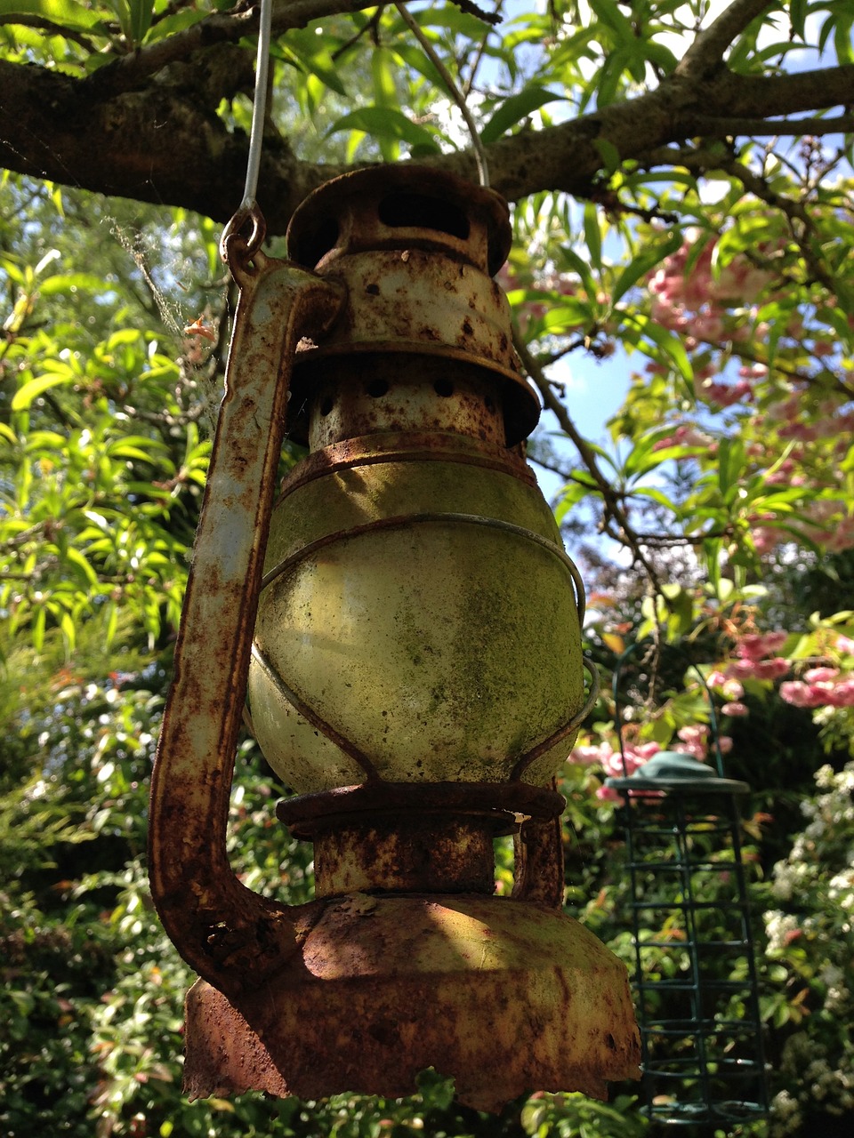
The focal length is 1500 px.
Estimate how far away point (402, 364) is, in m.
0.461
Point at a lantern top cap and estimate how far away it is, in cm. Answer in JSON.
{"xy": [401, 218], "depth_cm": 51.4}
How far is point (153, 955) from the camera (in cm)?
154.3
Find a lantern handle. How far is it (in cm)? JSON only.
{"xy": [222, 638], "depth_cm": 37.2}
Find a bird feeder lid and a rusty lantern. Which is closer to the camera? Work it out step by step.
Bird feeder lid: at (678, 776), depth ≈ 122.2 cm
Rusty lantern: at (382, 678), depth ≈ 40.3 cm
Compare the depths: 40.3 < 122.2
Closer to the camera: rusty lantern
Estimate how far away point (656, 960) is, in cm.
172.2
